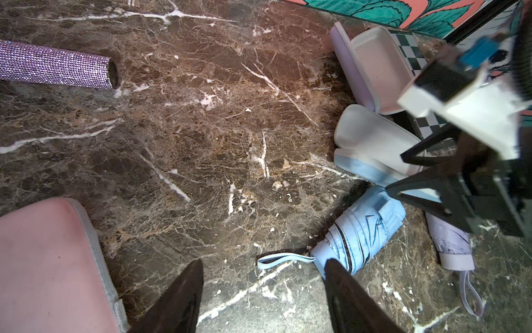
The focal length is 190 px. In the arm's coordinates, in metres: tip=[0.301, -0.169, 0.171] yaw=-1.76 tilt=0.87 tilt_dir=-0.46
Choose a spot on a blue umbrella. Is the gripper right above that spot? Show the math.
Blue umbrella: pixel (363, 233)
Going straight down, the gripper lands at: (224, 248)
Gap right in the image ≈ 0.184 m
Gap up in the image ≈ 0.016 m
Image right, in the arm's axes = (cos(yaw), sin(yaw)) = (cos(-1.76), sin(-1.76)) = (-0.188, -0.982)
Image up, in the arm's axes = (-sin(yaw), cos(yaw)) = (0.982, -0.188)
Move = gap right * image right + gap up * image up = 0.184 * (-0.188, -0.982) + 0.016 * (0.982, -0.188) = (-0.019, -0.184) m
Target = tip + move = (0.301, -0.169) + (-0.019, -0.184) = (0.282, -0.353) m
Distance to move = sqrt((-0.019)^2 + (-0.184)^2) = 0.185 m
Lined up (within 0.02 m)? 0.185 >= 0.02, so no
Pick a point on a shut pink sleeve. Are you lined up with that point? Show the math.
Shut pink sleeve: pixel (49, 259)
Going straight down, the gripper lands at: (224, 248)
Gap right in the image ≈ -0.151 m
Gap up in the image ≈ -0.002 m
Image right, in the arm's axes = (cos(yaw), sin(yaw)) = (cos(-1.76), sin(-1.76)) = (-0.188, -0.982)
Image up, in the arm's axes = (-sin(yaw), cos(yaw)) = (0.982, -0.188)
Move = gap right * image right + gap up * image up = -0.151 * (-0.188, -0.982) + (-0.002) * (0.982, -0.188) = (0.026, 0.149) m
Target = tip + move = (0.301, -0.169) + (0.026, 0.149) = (0.327, -0.020) m
Distance to move = sqrt(0.026^2 + 0.149^2) = 0.151 m
Lined up (within 0.02 m)? 0.151 >= 0.02, so no
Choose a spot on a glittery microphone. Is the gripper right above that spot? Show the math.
Glittery microphone: pixel (55, 64)
Going straight down, the gripper lands at: (224, 248)
Gap right in the image ≈ -0.205 m
Gap up in the image ≈ 0.185 m
Image right, in the arm's axes = (cos(yaw), sin(yaw)) = (cos(-1.76), sin(-1.76)) = (-0.188, -0.982)
Image up, in the arm's axes = (-sin(yaw), cos(yaw)) = (0.982, -0.188)
Move = gap right * image right + gap up * image up = -0.205 * (-0.188, -0.982) + 0.185 * (0.982, -0.188) = (0.220, 0.167) m
Target = tip + move = (0.301, -0.169) + (0.220, 0.167) = (0.521, -0.002) m
Distance to move = sqrt(0.220^2 + 0.167^2) = 0.276 m
Lined up (within 0.02 m)? 0.276 >= 0.02, so no
